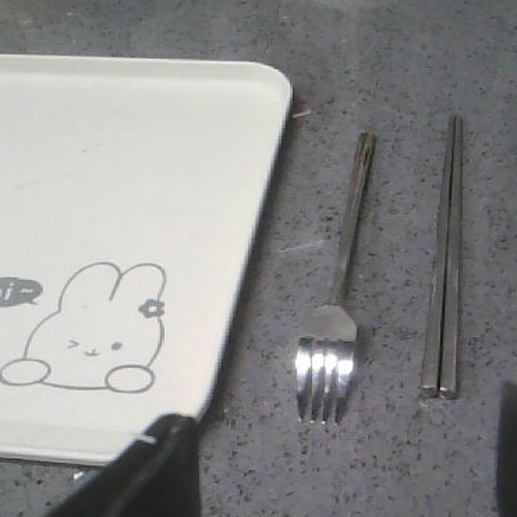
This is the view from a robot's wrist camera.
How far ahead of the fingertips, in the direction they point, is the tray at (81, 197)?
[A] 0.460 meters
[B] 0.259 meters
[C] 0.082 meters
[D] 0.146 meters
B
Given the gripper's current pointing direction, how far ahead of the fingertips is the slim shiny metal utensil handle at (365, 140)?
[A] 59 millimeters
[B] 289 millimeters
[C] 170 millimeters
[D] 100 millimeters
B
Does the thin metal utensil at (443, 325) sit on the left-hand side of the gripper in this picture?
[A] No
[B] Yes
A
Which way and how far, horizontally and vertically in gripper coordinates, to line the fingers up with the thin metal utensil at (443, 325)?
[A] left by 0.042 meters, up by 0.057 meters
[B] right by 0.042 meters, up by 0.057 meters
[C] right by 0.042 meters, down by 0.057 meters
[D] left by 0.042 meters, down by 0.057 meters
C
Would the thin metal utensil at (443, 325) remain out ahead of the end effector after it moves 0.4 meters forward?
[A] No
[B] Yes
A
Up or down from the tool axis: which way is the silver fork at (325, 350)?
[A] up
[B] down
B
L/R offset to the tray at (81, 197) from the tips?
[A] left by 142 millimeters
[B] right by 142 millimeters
A
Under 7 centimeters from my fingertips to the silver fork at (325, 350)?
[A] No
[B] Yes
A
